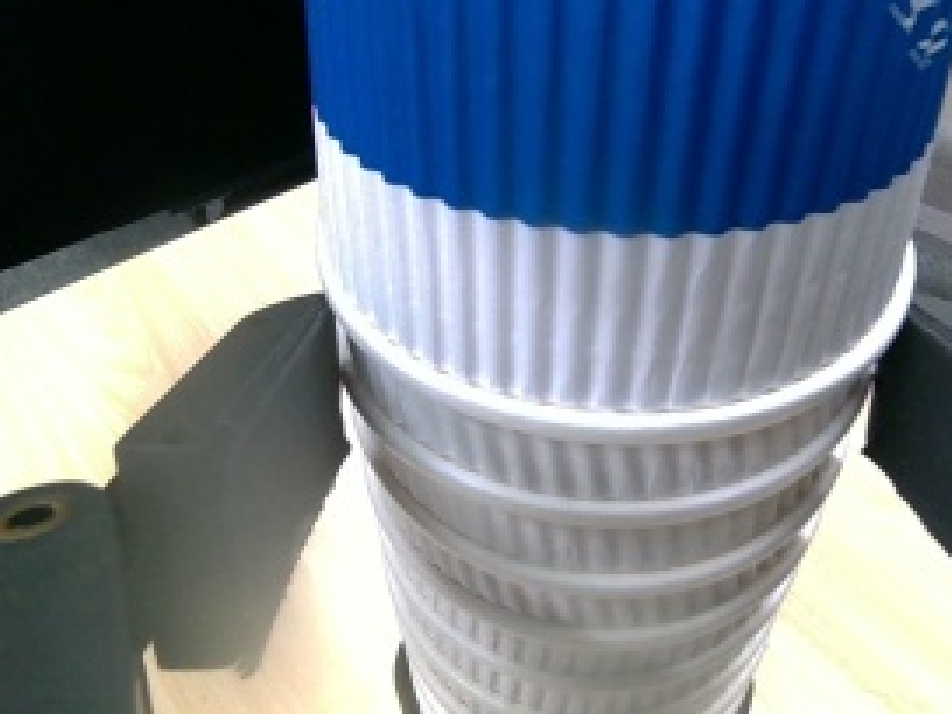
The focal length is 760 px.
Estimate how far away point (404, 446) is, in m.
0.078
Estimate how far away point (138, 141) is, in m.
1.017
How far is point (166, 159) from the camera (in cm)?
105.3
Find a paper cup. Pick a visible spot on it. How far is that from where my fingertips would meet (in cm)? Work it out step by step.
Where the fingertips would meet: pixel (597, 337), depth ≈ 11.2 cm
Paper cup: pixel (635, 54), depth ≈ 4.9 cm
Forward = object depth - fingertip depth = 4.9 - 11.2 = -6.3 cm
Right of the fingertips ≈ -0.3 cm
Down from the fingertips ≈ -2.2 cm
Straight-line distance = √(forward² + right² + down²) = √((-6.3)² + (-0.3)² + (-2.2)²) = 6.7 cm
